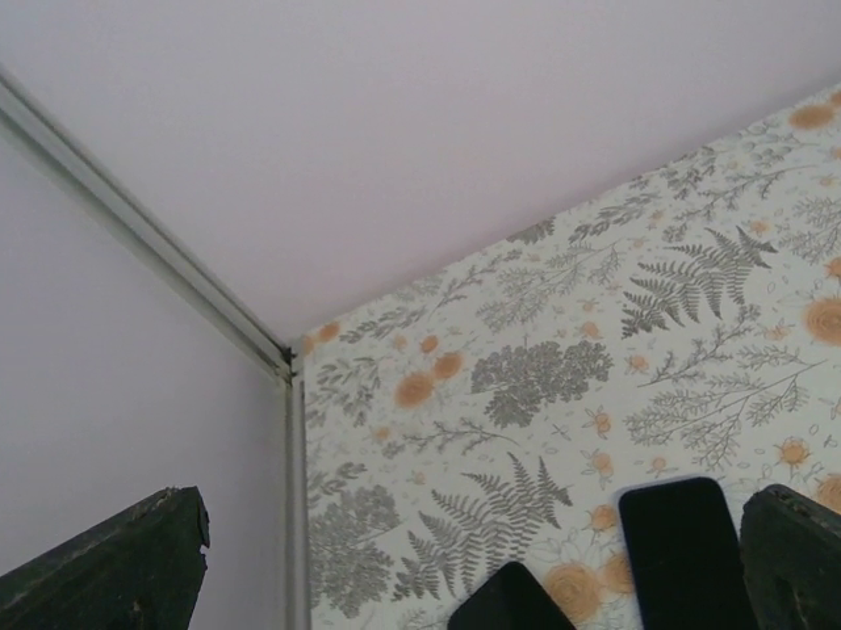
Prompt: how far forward must the claw go to be level with the phone near (677, 524)
A) 80 cm
B) 33 cm
C) 22 cm
D) 52 cm
Response: C) 22 cm

Prompt: My fingers vs the phone near (677, 524): how far apart, left to right?
A) right by 14 cm
B) left by 14 cm
Response: A) right by 14 cm

Prompt: To line the tool tip up with the phone near (677, 524), do you move up or down in the image?
A) down
B) up
Response: A) down

